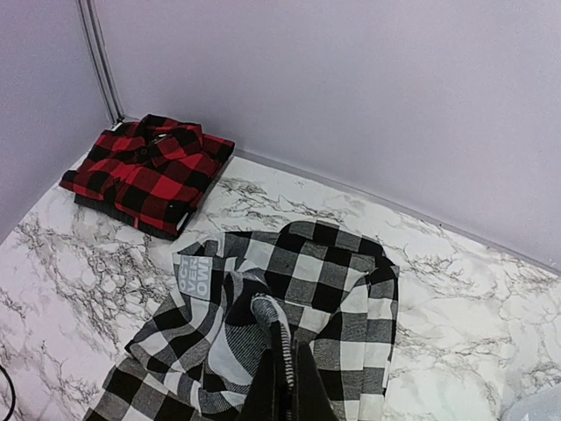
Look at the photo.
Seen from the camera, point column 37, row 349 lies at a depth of 32.6 cm.
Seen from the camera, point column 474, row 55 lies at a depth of 30.4 cm.
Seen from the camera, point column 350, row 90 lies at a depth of 43.1 cm.
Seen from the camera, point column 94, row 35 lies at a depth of 53.2 cm.
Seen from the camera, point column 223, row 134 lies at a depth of 61.5 cm.
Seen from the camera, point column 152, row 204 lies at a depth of 43.2 cm.
